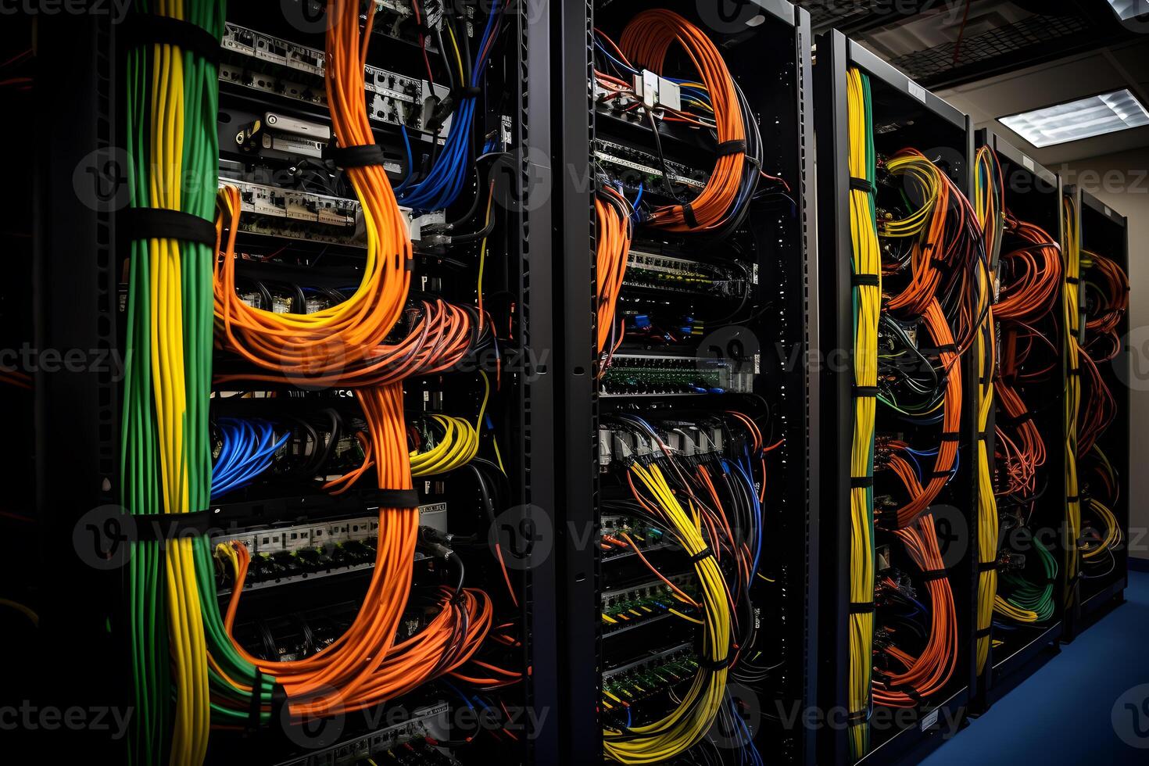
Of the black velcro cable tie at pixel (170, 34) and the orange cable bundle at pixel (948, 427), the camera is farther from the orange cable bundle.
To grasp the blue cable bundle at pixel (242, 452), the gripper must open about 0.1 metres.
